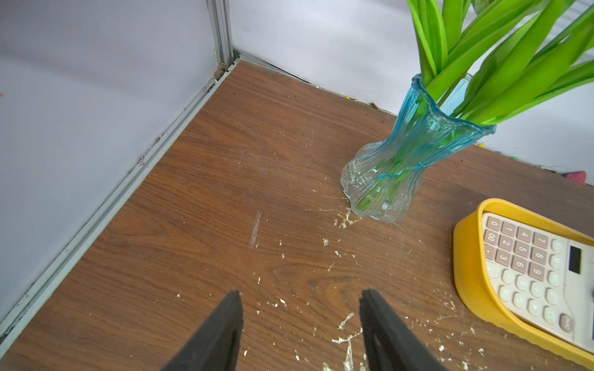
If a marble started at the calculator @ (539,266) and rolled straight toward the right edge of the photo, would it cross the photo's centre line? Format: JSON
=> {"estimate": "no"}
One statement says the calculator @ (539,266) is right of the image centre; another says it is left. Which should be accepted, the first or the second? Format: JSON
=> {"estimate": "the first"}
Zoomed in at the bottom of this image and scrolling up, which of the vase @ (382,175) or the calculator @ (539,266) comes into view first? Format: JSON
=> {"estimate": "the calculator"}
